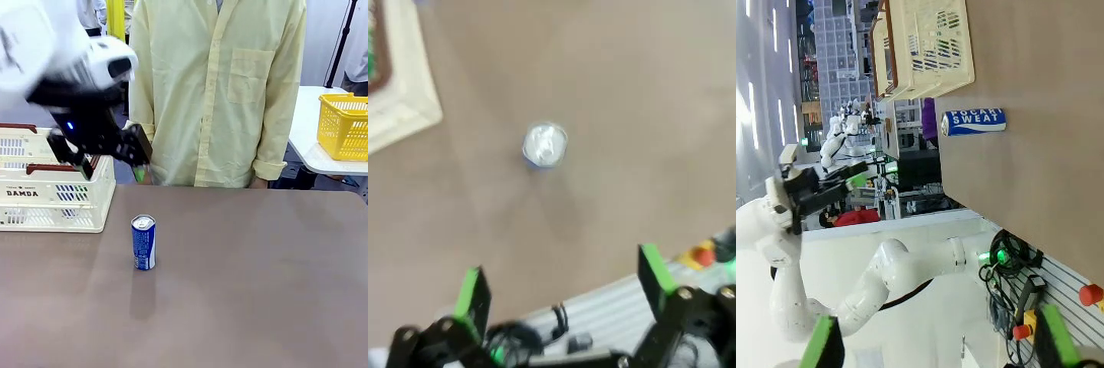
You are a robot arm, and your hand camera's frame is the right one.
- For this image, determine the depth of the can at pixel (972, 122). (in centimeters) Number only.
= 73.1
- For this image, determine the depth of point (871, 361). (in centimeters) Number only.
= 215.7
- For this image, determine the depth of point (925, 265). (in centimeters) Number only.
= 108.2
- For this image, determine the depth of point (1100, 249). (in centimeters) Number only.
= 49.6
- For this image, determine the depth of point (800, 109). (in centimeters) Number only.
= 653.0
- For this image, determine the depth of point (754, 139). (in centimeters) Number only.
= 448.7
